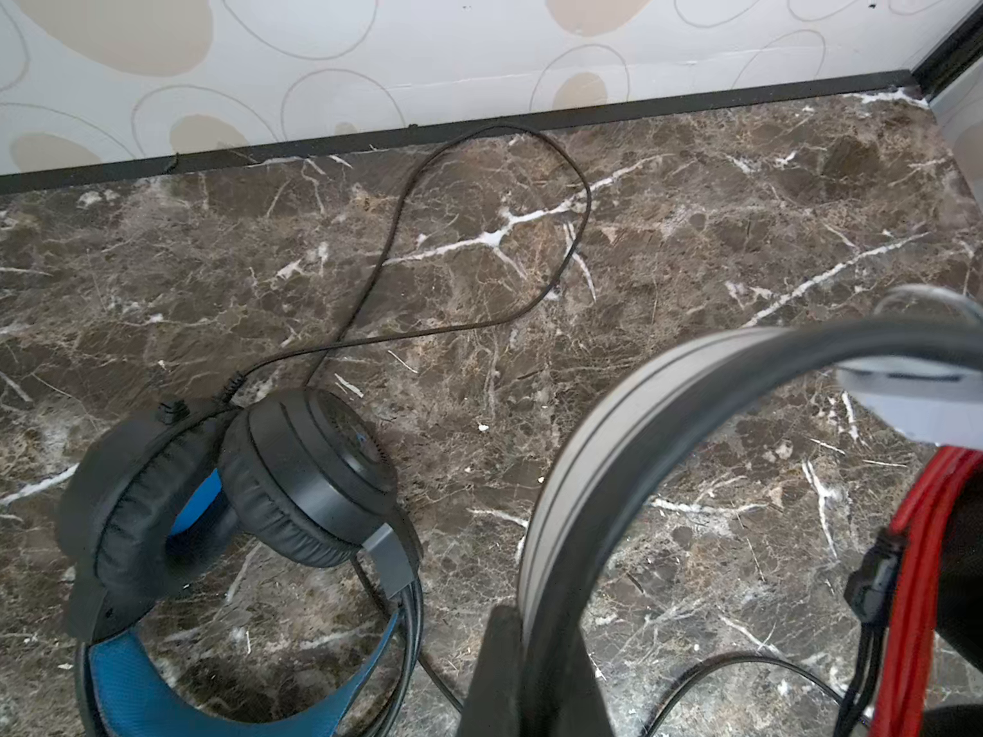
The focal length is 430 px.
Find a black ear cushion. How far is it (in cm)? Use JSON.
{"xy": [271, 518], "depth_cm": 20.7}
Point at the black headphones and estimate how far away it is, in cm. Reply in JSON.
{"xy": [202, 470], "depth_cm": 21.9}
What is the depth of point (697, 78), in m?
0.44
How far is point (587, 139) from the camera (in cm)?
39.8
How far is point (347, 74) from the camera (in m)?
0.35
